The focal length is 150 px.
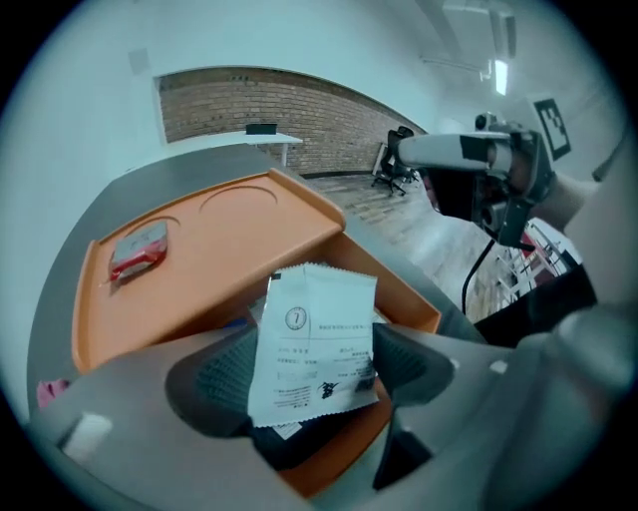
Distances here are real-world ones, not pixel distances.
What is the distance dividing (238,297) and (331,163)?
2633 mm

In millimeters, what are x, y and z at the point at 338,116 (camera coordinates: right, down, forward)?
(320, -1947, 1659)

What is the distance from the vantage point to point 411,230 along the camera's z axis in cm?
172.7

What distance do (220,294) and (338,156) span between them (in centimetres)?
269.1

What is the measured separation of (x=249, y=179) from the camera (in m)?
0.178

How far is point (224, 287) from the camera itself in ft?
0.289

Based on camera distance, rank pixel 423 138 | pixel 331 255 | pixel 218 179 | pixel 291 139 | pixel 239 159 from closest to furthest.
pixel 423 138
pixel 331 255
pixel 218 179
pixel 239 159
pixel 291 139

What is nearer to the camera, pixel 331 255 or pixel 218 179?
pixel 331 255

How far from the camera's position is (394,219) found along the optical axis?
1.818m

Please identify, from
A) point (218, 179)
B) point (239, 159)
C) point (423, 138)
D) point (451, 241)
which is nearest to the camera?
point (423, 138)

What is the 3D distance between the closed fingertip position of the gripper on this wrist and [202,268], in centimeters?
9.9

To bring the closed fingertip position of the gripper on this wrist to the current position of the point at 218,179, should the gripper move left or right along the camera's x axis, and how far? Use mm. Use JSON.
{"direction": "left", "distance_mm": 265}

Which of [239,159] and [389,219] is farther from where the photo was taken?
[389,219]

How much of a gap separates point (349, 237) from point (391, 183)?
2796 mm

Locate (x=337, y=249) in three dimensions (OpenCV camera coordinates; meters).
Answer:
(0.024, -0.006, 0.163)

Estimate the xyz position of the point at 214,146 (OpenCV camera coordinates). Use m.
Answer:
(-0.550, -0.594, 0.624)

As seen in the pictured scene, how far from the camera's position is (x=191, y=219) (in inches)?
4.64

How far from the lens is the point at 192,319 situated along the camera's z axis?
0.245ft

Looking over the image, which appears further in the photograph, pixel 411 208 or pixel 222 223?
pixel 411 208

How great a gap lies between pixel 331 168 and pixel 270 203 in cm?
257.1

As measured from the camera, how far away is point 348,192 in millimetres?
2108

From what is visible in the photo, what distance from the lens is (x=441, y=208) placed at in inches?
5.70

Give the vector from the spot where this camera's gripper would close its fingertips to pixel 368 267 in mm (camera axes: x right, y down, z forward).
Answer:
(44, -40, 35)

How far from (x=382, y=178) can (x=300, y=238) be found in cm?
308.7

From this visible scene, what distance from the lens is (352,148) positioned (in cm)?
220.4

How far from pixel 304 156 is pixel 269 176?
83.76 inches

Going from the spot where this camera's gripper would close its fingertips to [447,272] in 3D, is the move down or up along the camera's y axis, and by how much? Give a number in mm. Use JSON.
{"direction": "down", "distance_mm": 143}
